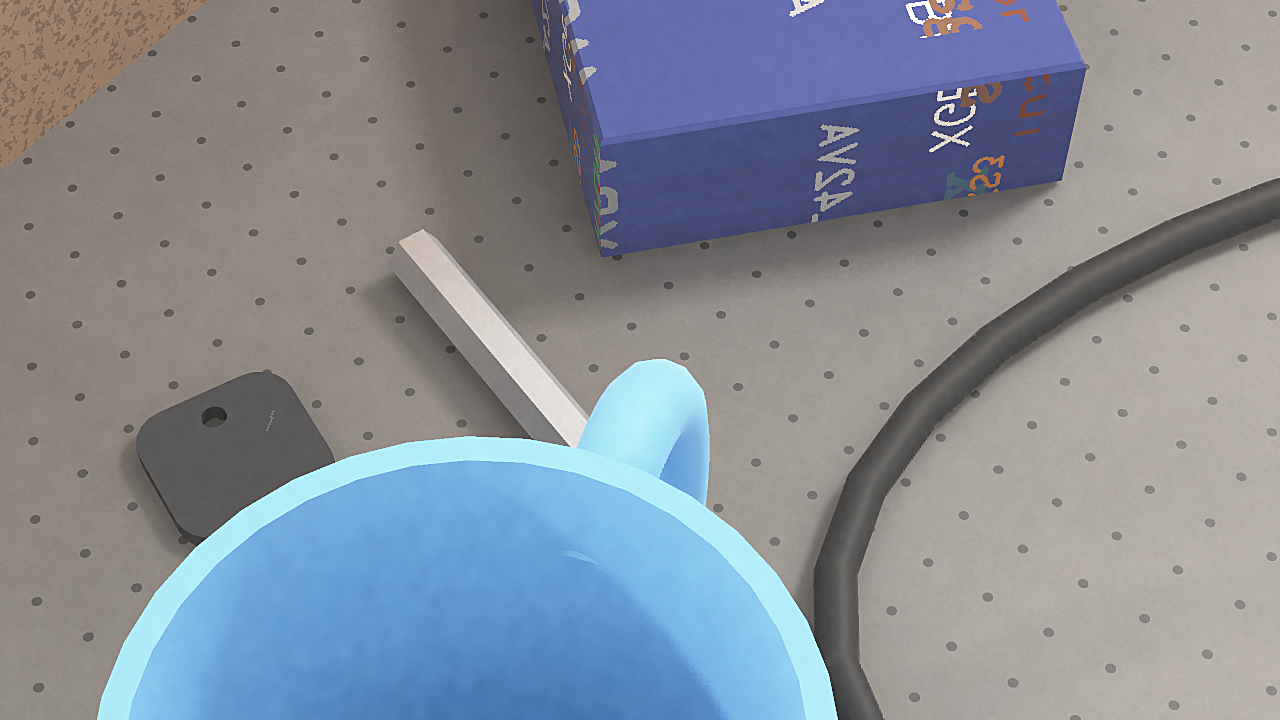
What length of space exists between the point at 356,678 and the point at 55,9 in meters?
0.164

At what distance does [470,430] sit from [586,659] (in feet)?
0.329

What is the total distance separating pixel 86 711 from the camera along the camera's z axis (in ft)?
1.132

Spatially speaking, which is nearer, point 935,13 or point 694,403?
point 694,403

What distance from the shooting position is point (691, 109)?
14.82 inches

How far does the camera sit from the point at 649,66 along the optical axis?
38.2 cm

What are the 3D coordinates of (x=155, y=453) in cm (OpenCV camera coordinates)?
(-7.4, 1.4, 36.8)

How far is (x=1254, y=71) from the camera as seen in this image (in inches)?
16.59

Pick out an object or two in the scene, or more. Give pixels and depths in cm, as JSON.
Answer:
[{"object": "key", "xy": [229, 452], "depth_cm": 36.8}]

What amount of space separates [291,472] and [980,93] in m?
0.123

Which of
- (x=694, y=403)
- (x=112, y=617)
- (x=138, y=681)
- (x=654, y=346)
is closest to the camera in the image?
(x=138, y=681)

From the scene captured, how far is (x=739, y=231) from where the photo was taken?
0.397 m

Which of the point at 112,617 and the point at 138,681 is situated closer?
the point at 138,681

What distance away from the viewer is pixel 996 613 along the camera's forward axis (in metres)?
0.356

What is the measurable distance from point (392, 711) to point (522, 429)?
9.3 centimetres

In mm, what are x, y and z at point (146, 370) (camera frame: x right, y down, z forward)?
(-78, 2, 381)

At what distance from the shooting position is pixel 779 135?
0.380 metres

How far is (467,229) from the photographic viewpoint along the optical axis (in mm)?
399
